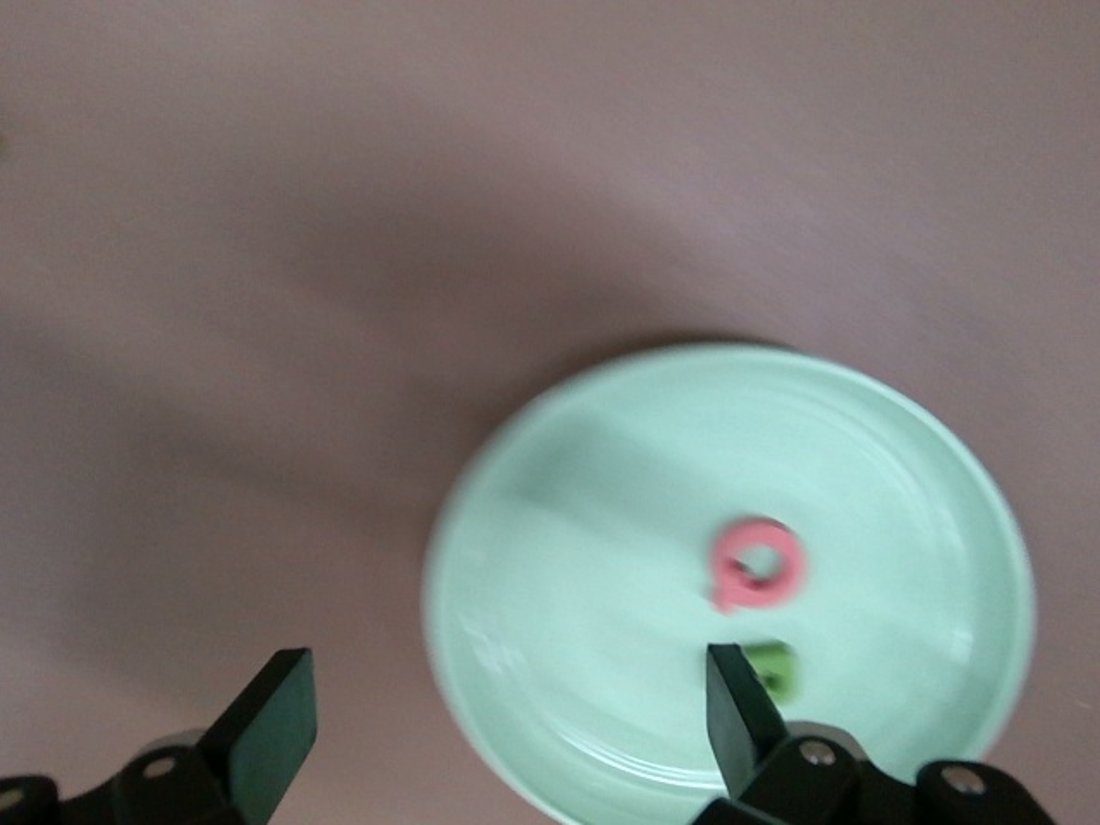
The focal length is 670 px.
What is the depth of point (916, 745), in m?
0.23
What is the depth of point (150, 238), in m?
0.23
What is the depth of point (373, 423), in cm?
24.4
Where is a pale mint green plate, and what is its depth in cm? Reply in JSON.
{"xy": [571, 619], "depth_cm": 24.9}
